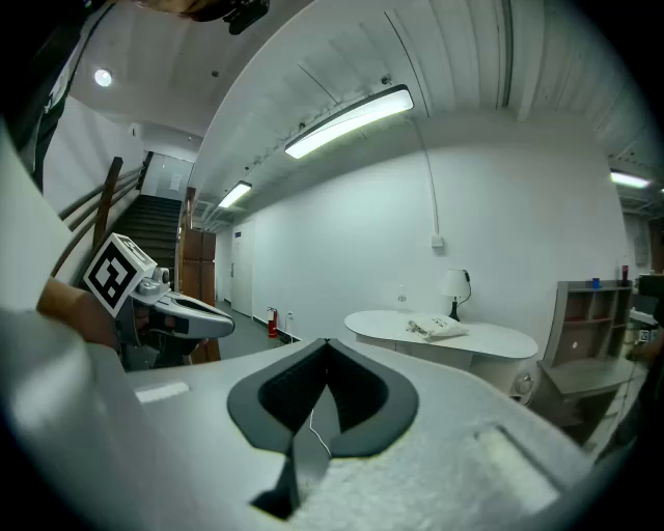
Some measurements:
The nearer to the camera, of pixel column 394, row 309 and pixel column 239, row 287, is pixel column 394, row 309.
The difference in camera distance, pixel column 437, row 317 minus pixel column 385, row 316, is -30 cm.
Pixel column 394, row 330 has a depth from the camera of 87 cm.
